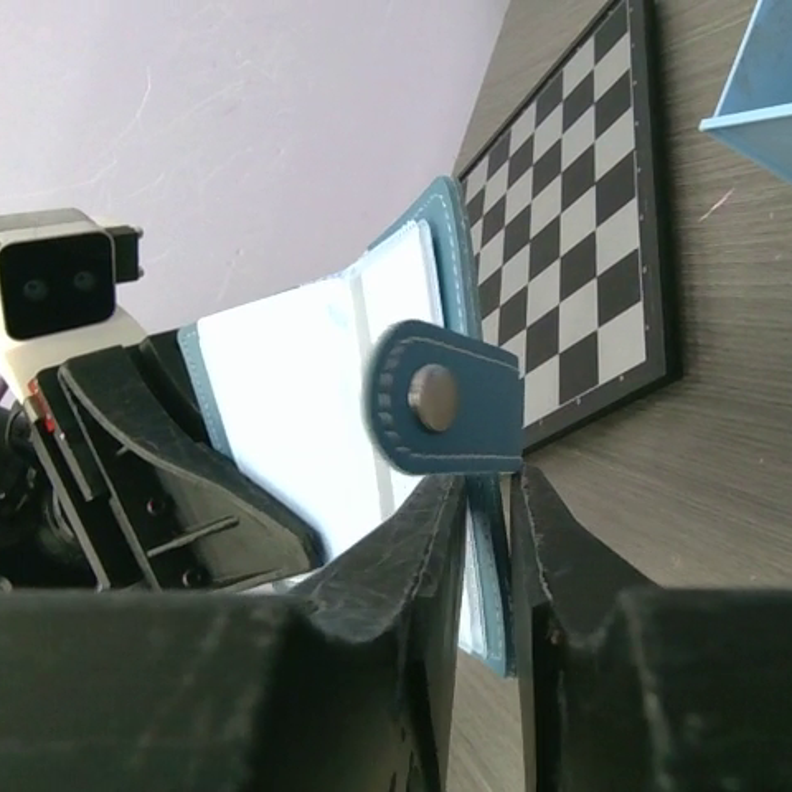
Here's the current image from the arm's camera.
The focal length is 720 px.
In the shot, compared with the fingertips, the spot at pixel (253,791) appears lower.
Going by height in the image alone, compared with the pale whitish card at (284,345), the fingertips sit lower.
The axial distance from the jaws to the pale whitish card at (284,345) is 6.6cm.
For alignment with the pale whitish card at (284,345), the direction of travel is left.
